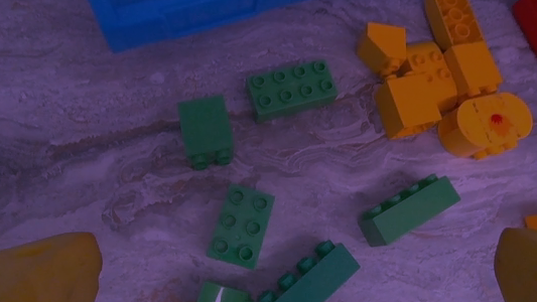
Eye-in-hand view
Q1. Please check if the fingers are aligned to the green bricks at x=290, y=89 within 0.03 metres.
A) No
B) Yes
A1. A

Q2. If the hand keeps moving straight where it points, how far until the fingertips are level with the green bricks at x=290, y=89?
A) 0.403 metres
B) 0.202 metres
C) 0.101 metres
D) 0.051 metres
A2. B

